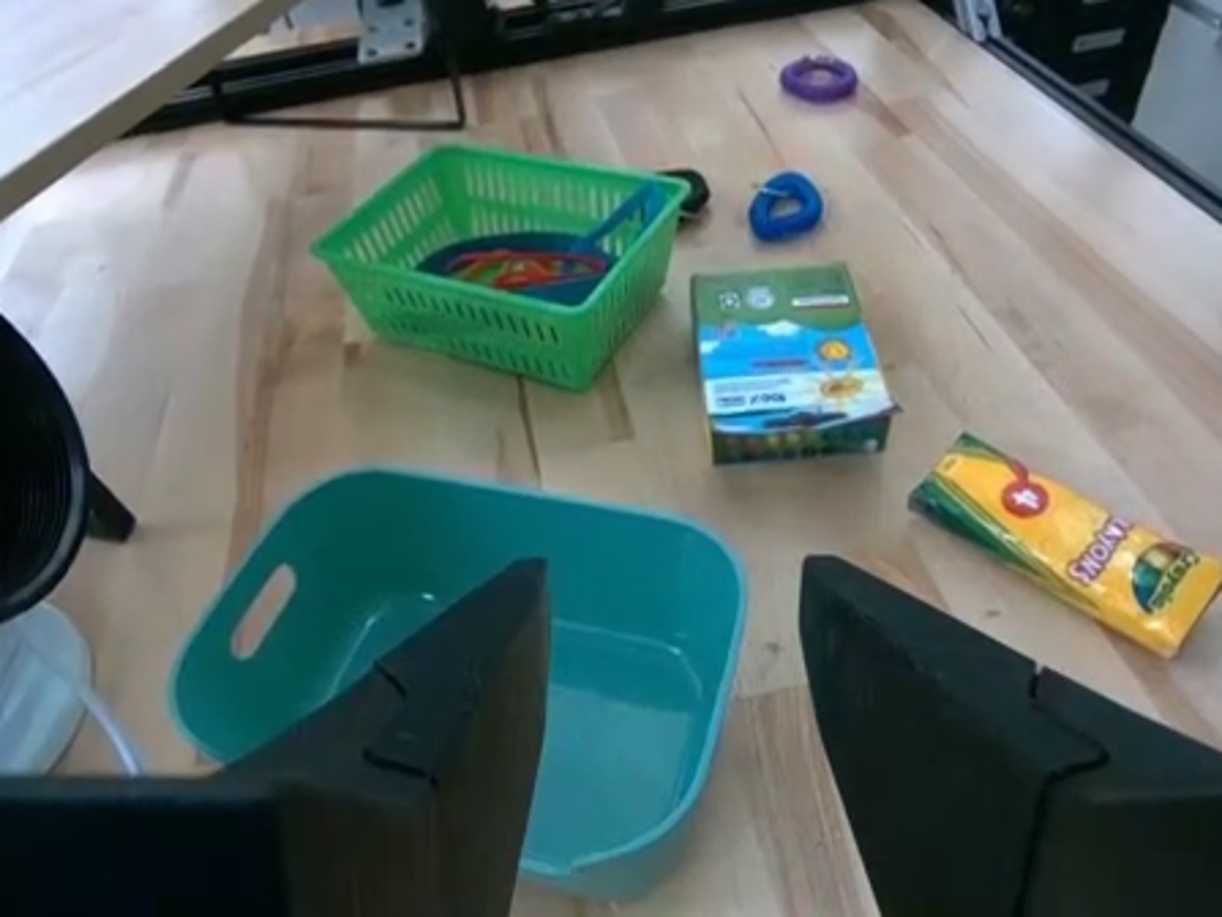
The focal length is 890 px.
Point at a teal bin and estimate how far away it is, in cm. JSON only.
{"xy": [388, 539], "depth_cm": 30.8}
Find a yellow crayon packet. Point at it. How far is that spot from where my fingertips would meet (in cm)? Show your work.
Where the fingertips would meet: pixel (681, 588), depth ≈ 11.0 cm
Yellow crayon packet: pixel (1146, 585), depth ≈ 27.9 cm
Forward = object depth - fingertip depth = 27.9 - 11.0 = 16.9 cm
Right of the fingertips ≈ 16.4 cm
Down from the fingertips ≈ 2.9 cm
Distance = √(forward² + right² + down²) = √(16.9² + 16.4² + 2.9²) = 23.7 cm
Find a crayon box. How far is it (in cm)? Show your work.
Pixel: (795, 394)
Opposite edges: (703, 370), (877, 355)
Span in pixels = √((877 - 703)² + (370 - 355)²) = 175 px
Physical span ≈ 7.1 cm
Depth = focal length × physical span / span in pixels = 890 × 7.1 / 175 = 36.1 cm
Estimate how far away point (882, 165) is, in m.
0.524
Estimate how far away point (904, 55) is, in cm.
63.1
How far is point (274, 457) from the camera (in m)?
0.396
